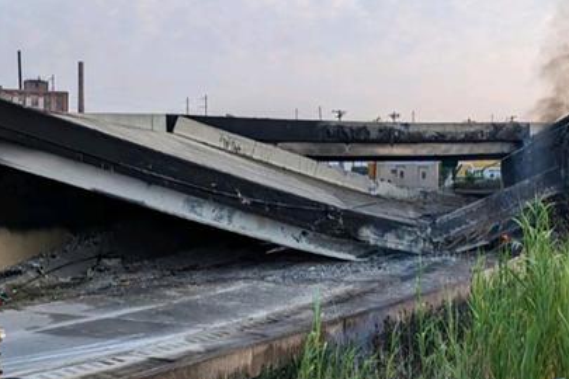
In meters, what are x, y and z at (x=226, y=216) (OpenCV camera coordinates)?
(-0.91, 0.44, 11.48)

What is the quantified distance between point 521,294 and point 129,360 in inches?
164

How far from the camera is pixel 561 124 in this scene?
14.0 meters

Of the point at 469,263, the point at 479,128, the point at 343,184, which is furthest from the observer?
the point at 479,128

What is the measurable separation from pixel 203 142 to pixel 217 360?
33.0 feet

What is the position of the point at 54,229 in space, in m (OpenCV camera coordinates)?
(-3.83, 0.67, 12.24)

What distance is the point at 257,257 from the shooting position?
13.3 meters

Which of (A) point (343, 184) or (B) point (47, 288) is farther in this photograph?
(A) point (343, 184)

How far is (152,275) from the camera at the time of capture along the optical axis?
11965mm

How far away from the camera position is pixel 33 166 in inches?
416

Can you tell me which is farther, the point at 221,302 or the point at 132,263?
the point at 132,263

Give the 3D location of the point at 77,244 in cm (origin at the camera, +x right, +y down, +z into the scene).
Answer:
(-351, 95, 1250)

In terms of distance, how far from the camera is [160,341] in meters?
7.23

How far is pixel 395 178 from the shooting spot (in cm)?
3599

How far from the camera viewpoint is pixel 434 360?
3.64 m

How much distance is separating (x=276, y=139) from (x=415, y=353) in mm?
12792

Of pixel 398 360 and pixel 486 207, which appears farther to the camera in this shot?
pixel 486 207

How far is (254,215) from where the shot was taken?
11.6 metres

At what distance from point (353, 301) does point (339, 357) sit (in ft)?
14.7

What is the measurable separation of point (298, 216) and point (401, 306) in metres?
3.66

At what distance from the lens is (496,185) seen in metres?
25.4

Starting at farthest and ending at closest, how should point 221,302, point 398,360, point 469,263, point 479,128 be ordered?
point 479,128 → point 469,263 → point 221,302 → point 398,360

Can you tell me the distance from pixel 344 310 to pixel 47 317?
3534mm
